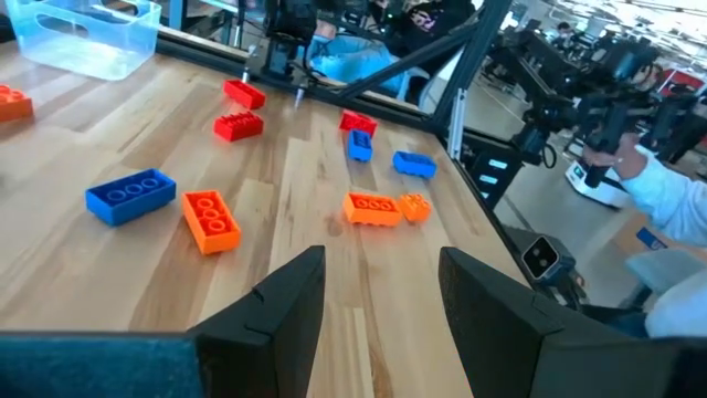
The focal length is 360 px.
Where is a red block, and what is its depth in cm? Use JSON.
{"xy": [239, 90], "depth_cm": 59.0}
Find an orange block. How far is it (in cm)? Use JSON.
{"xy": [214, 228], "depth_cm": 32.0}
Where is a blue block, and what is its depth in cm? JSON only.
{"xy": [134, 195], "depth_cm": 31.2}
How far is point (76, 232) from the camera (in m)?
0.286
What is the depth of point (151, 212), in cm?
33.0
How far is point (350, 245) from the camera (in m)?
0.389
